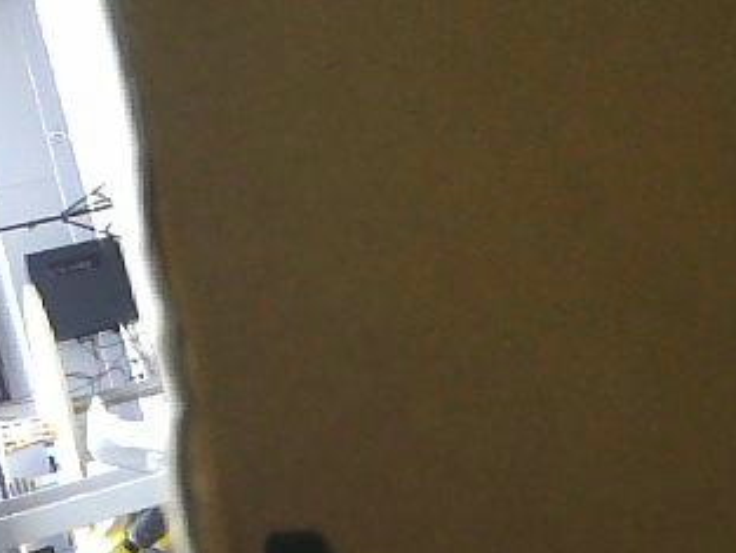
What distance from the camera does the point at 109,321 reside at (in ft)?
18.510

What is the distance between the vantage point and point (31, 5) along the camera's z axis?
618.3 centimetres

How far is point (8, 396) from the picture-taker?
5794mm

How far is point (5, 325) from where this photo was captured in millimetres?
5866

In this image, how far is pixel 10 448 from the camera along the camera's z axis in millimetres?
5406
